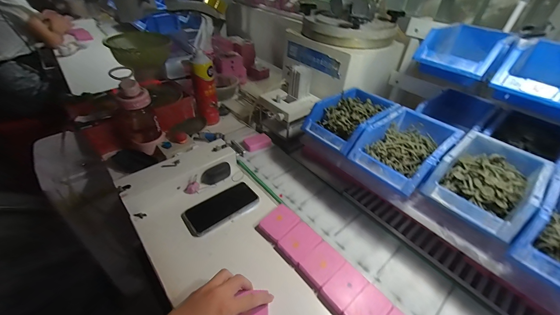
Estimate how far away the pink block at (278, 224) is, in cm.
48.9
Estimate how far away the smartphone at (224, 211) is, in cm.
51.7
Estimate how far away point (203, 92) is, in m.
0.68
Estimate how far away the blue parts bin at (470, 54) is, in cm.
49.8
